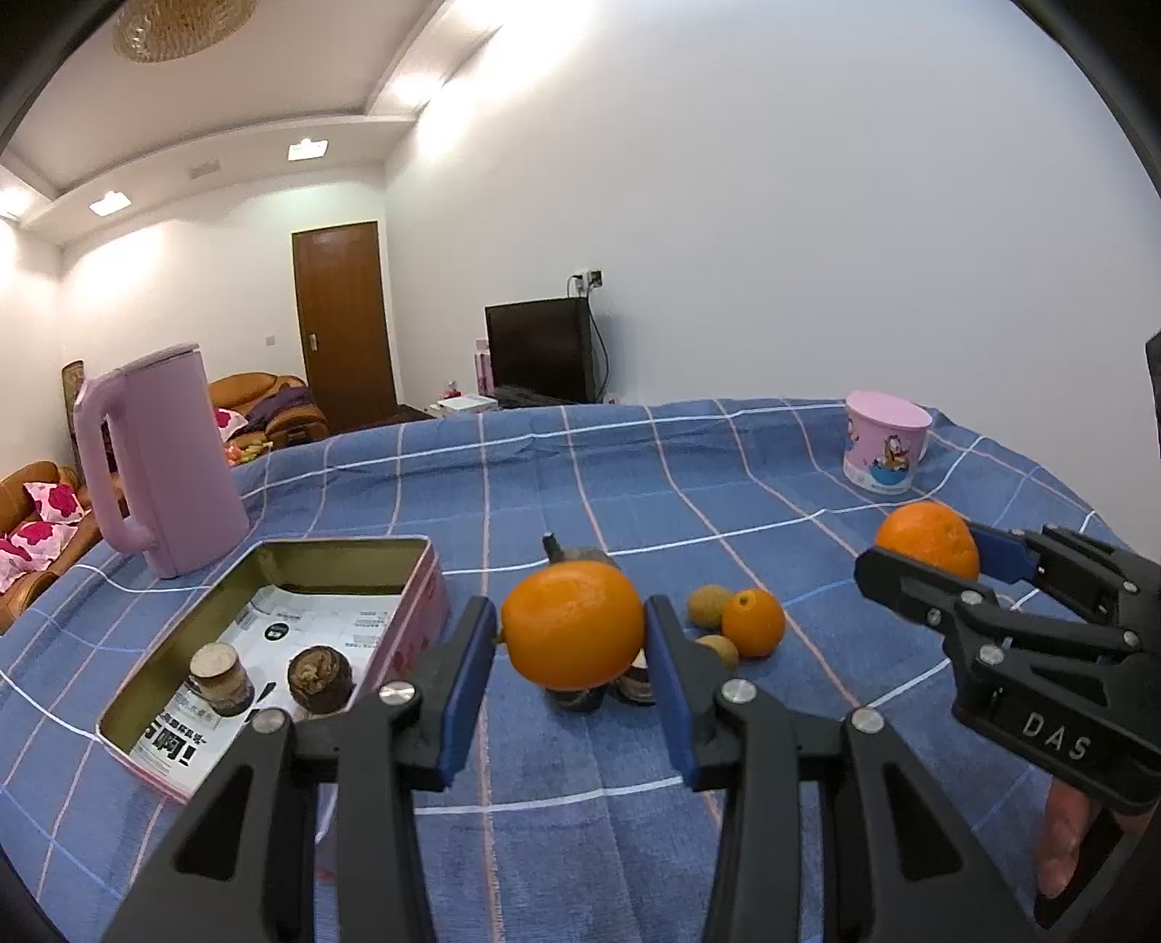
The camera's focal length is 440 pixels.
> If you set aside whichever of the smooth orange at (574,620) and the yellowish fruit at (707,600) is farther from the camera, is the smooth orange at (574,620) what remains?
A: yes
B: no
A: yes
> For someone facing the lens head-on, which arm, left or right, would have to reach across their body to touch the pink tin at (884,427)?
A: left
B: right
B: right
> In a smallest-to-largest lineup, would putting the smooth orange at (574,620) before the pink tin at (884,427) be a mistake?
A: no
B: yes
A: no
> Suppose the pink tin at (884,427) and the smooth orange at (574,620) traded containers that were each made to measure. Which would end up not fitting, the pink tin at (884,427) or the smooth orange at (574,620)?
A: the pink tin
B: the smooth orange
A: the pink tin
